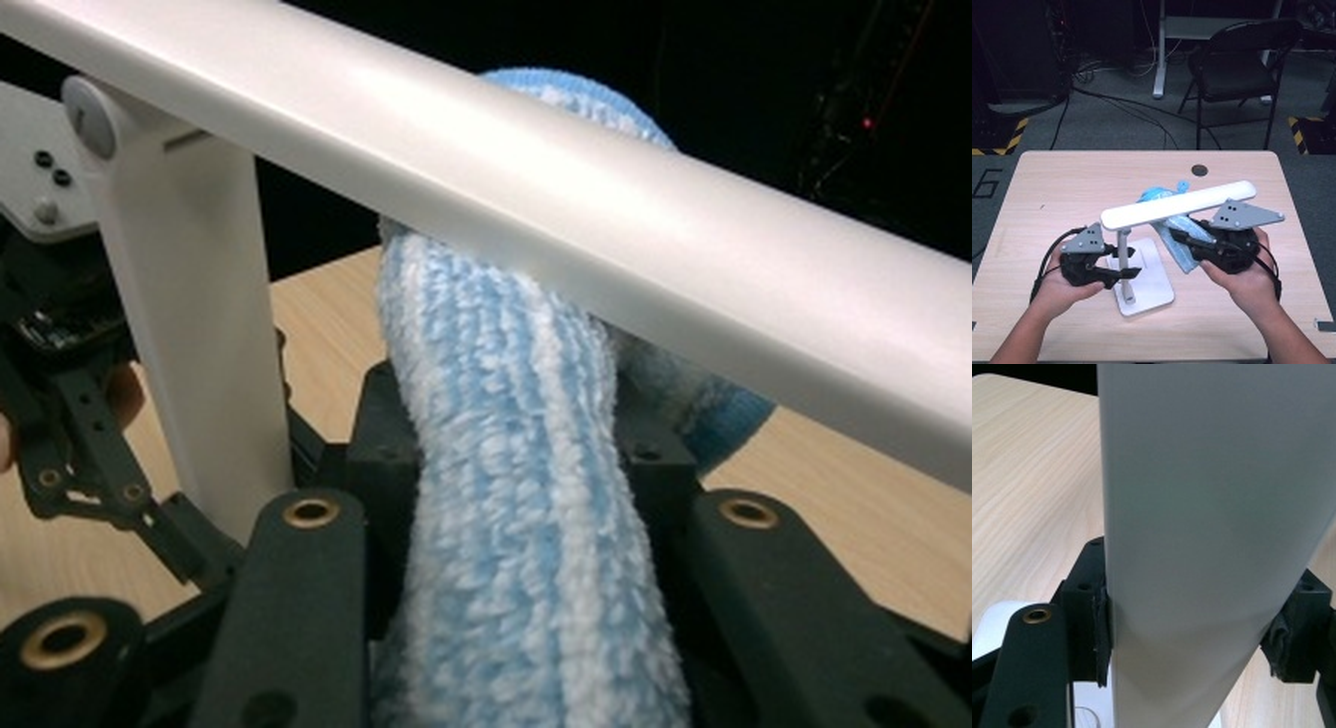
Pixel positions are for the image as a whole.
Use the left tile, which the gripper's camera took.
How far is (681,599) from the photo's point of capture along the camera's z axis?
0.076 metres

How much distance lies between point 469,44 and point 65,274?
155.1cm

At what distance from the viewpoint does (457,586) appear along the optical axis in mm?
63

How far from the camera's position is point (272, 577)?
0.060 m

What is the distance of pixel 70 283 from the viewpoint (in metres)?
0.183

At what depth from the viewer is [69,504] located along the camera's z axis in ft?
0.589

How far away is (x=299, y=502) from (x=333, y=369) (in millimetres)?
454

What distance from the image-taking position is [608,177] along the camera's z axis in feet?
0.285

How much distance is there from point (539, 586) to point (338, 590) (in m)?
0.019

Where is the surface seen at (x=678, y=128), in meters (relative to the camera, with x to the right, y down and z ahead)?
(0.488, -0.602, 1.727)

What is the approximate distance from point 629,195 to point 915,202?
224.5cm

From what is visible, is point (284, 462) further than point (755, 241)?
Yes

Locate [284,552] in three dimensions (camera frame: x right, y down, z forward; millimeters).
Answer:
(-20, 19, 63)

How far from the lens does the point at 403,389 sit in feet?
0.282

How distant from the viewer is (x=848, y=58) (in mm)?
1757

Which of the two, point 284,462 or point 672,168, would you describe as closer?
point 672,168

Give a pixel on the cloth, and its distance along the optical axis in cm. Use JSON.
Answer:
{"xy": [514, 455], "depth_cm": 7.1}

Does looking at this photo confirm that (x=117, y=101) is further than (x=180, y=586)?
No
